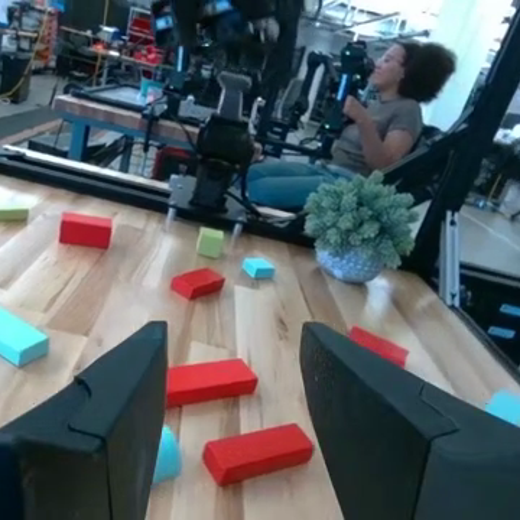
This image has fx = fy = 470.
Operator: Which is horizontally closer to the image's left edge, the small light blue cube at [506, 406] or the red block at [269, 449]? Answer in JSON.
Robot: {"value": "the red block"}
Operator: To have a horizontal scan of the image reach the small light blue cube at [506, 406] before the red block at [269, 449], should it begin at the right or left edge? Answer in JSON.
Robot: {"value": "right"}
